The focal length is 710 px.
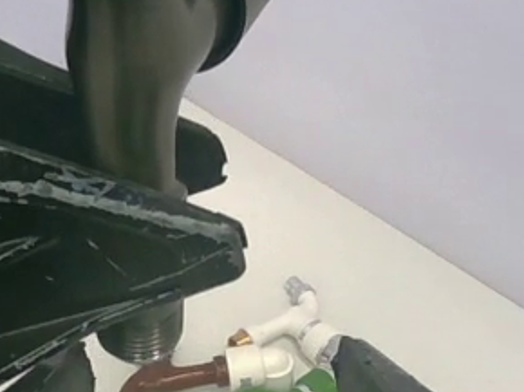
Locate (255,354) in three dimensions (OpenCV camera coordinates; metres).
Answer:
(-0.006, 0.133, 0.581)

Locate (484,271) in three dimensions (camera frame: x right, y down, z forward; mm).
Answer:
(236, 82, 756)

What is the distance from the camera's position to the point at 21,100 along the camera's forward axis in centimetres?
12.6

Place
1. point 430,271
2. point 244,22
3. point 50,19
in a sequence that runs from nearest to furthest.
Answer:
point 244,22
point 430,271
point 50,19

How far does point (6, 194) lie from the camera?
0.101 meters

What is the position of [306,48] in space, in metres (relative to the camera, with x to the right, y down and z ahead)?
(0.048, -0.162, 0.809)

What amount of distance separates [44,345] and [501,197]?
650 millimetres

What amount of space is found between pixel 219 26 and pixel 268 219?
2.213 feet

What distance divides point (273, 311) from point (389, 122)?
24.4 centimetres

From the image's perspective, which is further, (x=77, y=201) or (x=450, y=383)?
(x=450, y=383)

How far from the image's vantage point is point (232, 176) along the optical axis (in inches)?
33.58

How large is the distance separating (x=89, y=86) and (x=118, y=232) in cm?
2.4

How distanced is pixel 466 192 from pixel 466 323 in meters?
0.134

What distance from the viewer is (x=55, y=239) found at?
4.46 inches

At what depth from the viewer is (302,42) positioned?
0.810 metres

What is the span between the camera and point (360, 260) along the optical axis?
0.760 metres

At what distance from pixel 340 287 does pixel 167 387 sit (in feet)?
0.749

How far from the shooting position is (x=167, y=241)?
0.394 ft

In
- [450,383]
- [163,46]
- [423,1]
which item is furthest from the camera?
[423,1]

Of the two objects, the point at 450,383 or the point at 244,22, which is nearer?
the point at 244,22

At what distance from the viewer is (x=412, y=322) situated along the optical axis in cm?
69.7

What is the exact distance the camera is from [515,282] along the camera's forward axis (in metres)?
0.735

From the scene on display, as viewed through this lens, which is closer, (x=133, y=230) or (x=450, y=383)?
(x=133, y=230)
